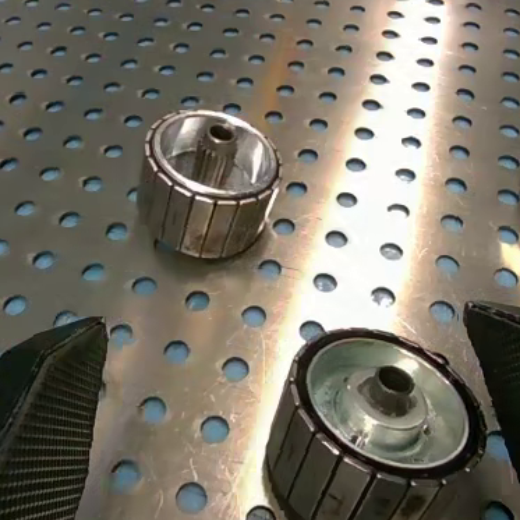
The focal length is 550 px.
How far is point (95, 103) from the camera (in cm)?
19.7
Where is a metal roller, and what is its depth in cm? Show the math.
Position in the image: (211, 172)
Edge pixels: (199, 257), (219, 113)
Apparent span = √((219 - 199)² + (257 - 113)²) = 145 px
Real span ≈ 3.9 cm
Distance = focal length × real span / apparent span = 550 × 3.9 / 145 = 14.8 cm
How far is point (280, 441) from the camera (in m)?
0.107
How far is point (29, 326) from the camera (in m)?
0.143
